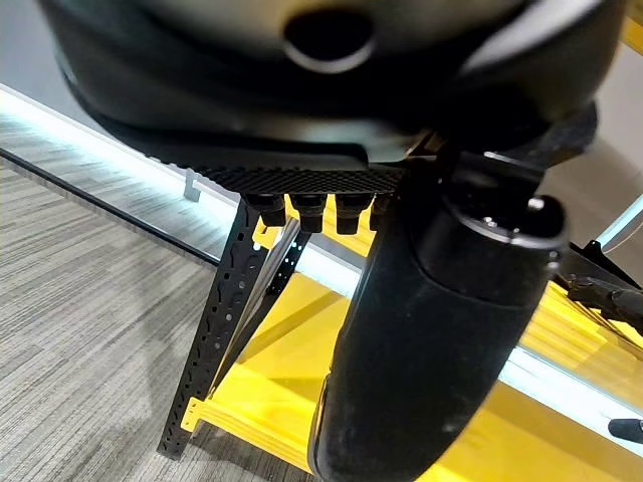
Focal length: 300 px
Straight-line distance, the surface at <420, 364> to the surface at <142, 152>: 69 mm.
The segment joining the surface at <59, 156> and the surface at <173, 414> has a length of 1182 mm.
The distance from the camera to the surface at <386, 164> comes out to 63 mm.
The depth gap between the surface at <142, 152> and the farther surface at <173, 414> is 435 mm.
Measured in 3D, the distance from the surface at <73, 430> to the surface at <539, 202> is 699 mm.
